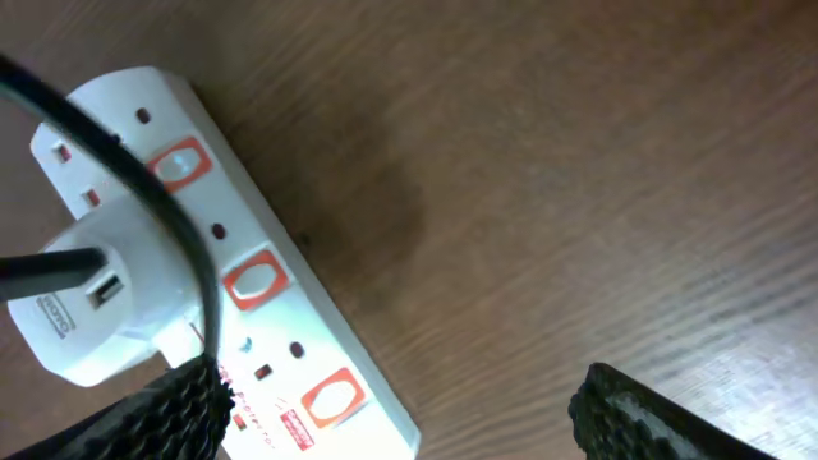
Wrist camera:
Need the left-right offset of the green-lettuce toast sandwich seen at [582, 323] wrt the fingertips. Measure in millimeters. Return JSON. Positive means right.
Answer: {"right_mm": null}
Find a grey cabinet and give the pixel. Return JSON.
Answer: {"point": null}
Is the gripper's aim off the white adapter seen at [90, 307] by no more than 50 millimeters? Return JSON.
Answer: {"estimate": false}
